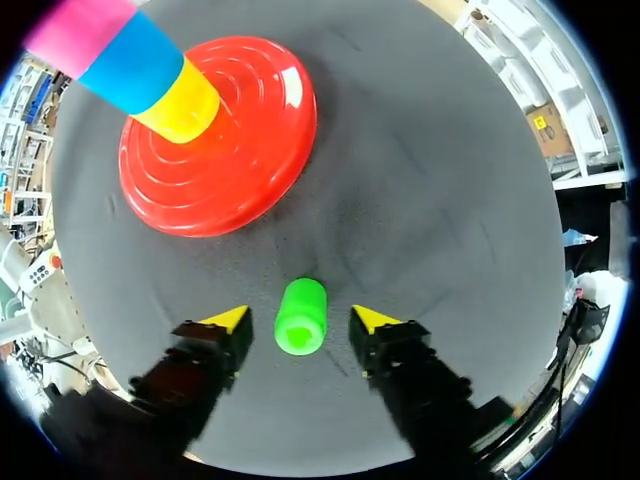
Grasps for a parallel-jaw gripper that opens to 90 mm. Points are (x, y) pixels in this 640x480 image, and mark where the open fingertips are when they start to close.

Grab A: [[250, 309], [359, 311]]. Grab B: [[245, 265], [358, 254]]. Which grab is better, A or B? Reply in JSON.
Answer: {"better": "A", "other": "misses"}

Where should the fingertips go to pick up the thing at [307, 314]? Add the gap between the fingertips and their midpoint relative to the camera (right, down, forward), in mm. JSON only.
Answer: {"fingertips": [[265, 299], [342, 314]], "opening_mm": 45, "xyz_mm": [-2, 42, 114]}

